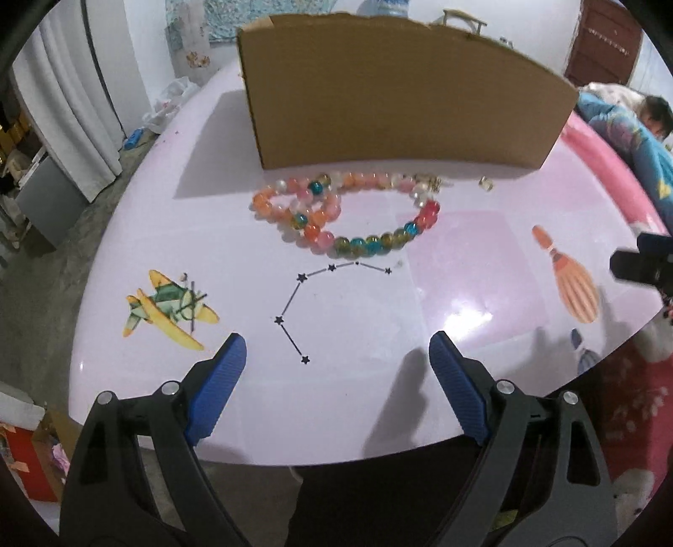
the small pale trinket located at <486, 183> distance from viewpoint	19.4 cm.
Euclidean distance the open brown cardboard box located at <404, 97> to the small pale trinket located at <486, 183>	10.7 cm.
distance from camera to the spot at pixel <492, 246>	15.9 cm.
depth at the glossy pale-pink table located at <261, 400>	10.9 cm.
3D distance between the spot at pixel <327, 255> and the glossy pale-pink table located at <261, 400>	8.8 cm.
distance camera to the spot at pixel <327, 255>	15.1 cm.
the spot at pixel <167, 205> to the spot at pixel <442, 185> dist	22.3 cm.
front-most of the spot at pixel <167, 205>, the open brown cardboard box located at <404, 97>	The open brown cardboard box located at <404, 97>.
